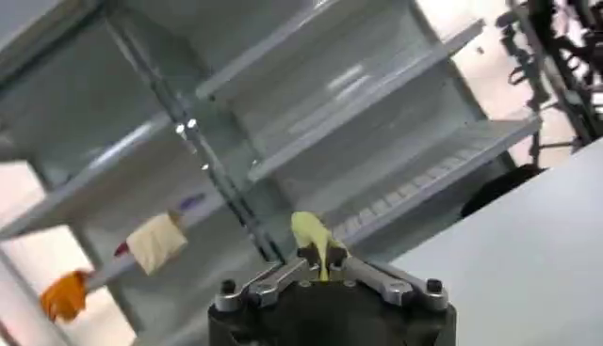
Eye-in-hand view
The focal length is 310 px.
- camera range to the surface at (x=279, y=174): 1400 mm
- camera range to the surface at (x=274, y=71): 1368 mm
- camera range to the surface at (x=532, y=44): 860 mm
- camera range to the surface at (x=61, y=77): 1142 mm
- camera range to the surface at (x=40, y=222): 1204 mm
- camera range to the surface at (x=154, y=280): 1501 mm
